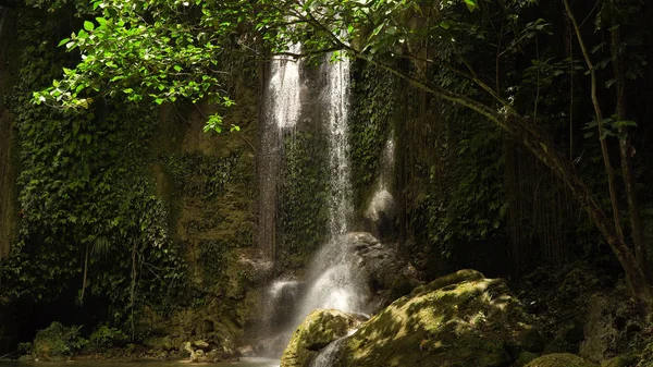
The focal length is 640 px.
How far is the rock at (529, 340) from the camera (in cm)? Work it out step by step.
Edges: (517, 340), (544, 340)
Actual span ≈ 28.5 cm
Apparent span = 544 - 517 = 27 px
Depth = focal length · actual span / apparent span = 640 · 28.5 / 27 = 675.6 cm
